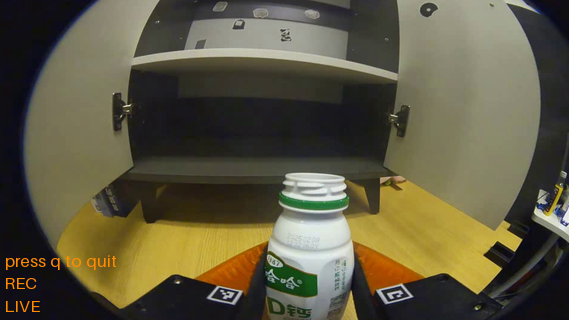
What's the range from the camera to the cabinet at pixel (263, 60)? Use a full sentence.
The z-distance from the camera to the cabinet at pixel (263, 60) is 24.2 cm.

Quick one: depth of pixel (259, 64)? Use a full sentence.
In camera coordinates, pixel (259, 64) has a depth of 27.5 cm.

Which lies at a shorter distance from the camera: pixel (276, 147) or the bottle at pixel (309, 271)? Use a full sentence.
Weighing pixel (276, 147) against the bottle at pixel (309, 271) for camera distance, the nearer is the bottle at pixel (309, 271).

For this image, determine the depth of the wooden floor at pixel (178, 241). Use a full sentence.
Relative to the camera, the wooden floor at pixel (178, 241) sits at a depth of 25.4 cm.

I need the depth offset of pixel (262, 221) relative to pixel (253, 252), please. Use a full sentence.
The front-to-back separation from pixel (253, 252) back to pixel (262, 221) is 20.3 cm.

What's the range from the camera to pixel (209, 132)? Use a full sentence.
In this image, the depth of pixel (209, 132) is roughly 49.4 cm.

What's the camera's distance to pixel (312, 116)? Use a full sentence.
Seen from the camera, pixel (312, 116) lies at a depth of 51.4 cm.

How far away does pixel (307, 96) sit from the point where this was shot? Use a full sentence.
In camera coordinates, pixel (307, 96) has a depth of 48.7 cm.

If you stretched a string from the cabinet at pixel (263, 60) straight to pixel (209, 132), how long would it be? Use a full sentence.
The 3D distance between the cabinet at pixel (263, 60) and pixel (209, 132) comes to 31.4 cm.

